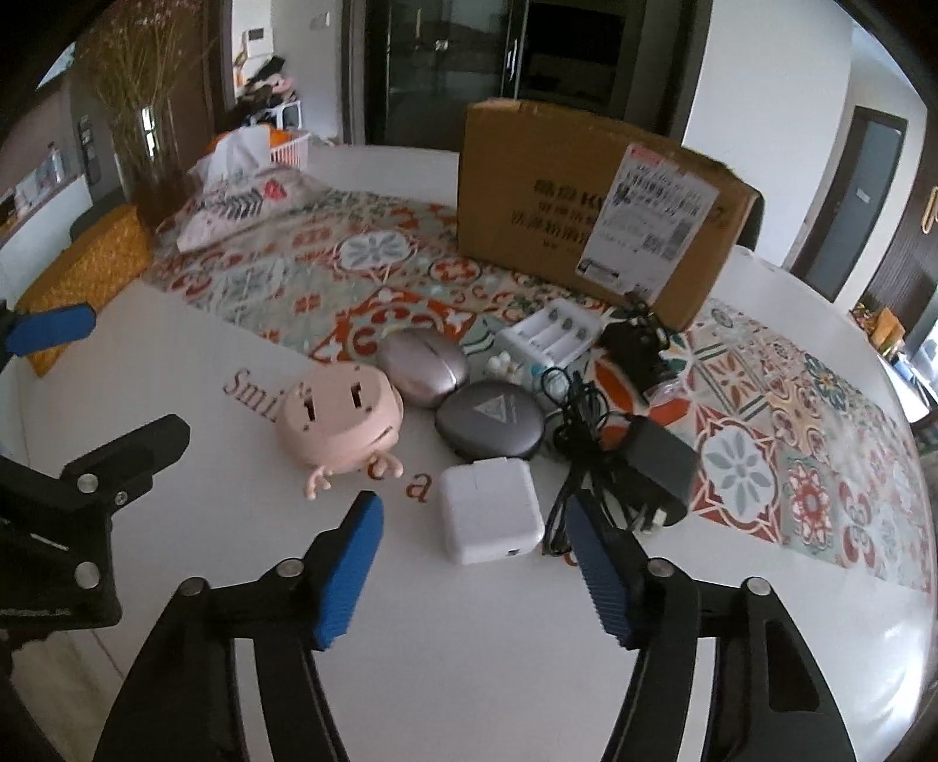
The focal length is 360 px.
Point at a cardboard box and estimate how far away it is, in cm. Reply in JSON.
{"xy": [539, 167], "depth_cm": 23.1}
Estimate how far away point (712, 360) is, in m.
0.277
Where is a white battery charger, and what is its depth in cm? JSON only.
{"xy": [493, 519], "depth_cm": 15.3}
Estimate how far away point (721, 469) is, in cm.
20.9
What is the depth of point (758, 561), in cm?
16.6
